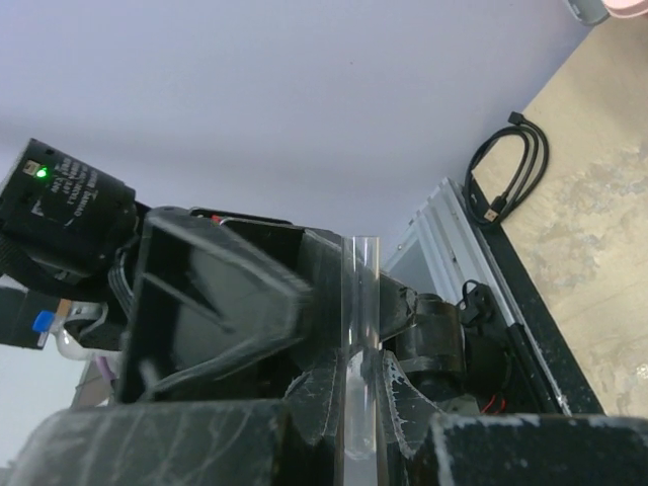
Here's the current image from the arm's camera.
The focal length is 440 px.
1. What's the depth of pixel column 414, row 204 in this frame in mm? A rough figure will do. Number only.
674
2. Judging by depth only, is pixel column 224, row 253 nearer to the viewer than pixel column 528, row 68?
Yes
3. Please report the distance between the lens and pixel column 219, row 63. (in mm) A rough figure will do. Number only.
504
